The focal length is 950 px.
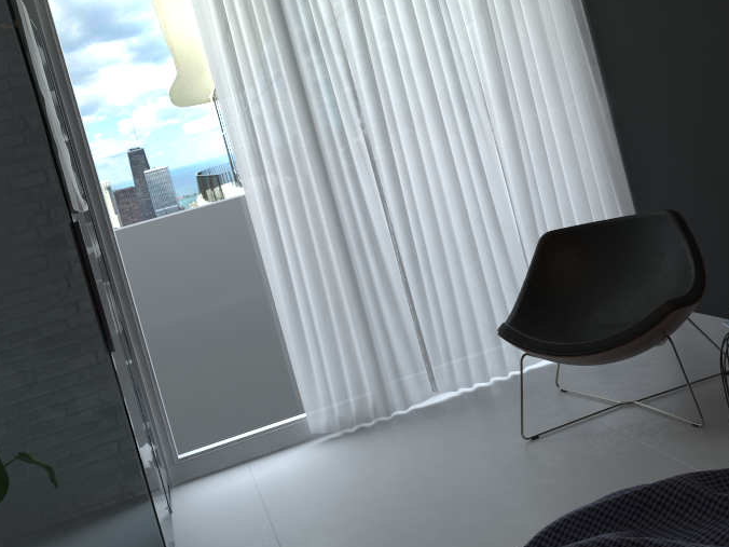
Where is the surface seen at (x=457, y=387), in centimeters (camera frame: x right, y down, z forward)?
(44, 54, 458)

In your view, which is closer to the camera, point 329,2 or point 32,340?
point 32,340

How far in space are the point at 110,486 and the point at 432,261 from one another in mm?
1954

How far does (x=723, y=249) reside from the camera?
161 inches

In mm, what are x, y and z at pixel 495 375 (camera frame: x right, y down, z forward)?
(632, 490, 4643)

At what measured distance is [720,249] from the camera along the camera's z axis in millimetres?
4106

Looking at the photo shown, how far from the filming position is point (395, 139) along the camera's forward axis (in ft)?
14.5

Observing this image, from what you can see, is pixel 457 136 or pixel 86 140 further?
pixel 457 136

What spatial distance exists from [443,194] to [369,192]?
0.36m

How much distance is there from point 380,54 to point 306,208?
804 mm

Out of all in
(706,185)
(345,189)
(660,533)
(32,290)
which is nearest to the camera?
(660,533)

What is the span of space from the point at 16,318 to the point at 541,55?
2.75 m

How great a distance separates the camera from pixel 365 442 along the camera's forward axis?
13.9 feet

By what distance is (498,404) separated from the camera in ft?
14.0

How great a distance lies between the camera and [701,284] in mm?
3557

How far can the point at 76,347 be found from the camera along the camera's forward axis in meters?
3.07

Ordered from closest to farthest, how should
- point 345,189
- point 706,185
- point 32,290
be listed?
point 32,290 → point 706,185 → point 345,189

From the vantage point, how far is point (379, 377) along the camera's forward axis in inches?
175

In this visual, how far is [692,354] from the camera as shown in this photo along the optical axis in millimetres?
4211

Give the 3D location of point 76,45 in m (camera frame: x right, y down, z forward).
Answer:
(-1.28, -1.01, 4.18)

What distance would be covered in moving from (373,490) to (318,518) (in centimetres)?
25

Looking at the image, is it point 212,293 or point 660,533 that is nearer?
point 660,533

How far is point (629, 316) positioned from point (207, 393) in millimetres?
1915
